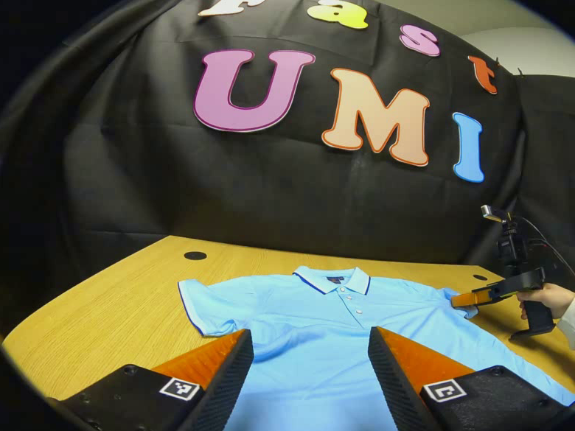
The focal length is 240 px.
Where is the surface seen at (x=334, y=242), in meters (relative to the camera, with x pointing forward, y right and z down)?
(0.670, 0.135, 0.090)

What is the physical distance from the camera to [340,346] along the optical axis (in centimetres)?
24.0

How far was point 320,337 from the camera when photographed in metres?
0.258

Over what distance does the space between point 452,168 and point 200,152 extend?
2.532ft

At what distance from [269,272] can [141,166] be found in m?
0.529

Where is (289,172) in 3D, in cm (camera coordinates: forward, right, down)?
(62.8, 0.3, -13.4)

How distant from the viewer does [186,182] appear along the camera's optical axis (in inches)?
24.84

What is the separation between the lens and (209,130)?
0.610 metres

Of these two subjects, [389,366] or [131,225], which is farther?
[131,225]

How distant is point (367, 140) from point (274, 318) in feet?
1.837

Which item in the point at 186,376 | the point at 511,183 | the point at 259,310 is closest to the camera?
the point at 186,376

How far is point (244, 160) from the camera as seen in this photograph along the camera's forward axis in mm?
623

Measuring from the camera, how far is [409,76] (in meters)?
0.574

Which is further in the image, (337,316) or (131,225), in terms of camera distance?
(131,225)

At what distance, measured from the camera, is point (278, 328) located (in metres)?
0.266

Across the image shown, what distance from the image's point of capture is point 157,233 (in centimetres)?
64.9

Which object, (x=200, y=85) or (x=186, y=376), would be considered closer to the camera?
(x=186, y=376)

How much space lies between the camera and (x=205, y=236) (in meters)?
0.676

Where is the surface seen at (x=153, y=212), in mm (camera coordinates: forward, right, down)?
(637, -409, -18)

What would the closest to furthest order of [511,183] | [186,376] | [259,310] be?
[186,376]
[259,310]
[511,183]

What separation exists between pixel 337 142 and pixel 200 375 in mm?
633

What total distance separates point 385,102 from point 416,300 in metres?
0.618

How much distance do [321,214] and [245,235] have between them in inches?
8.92
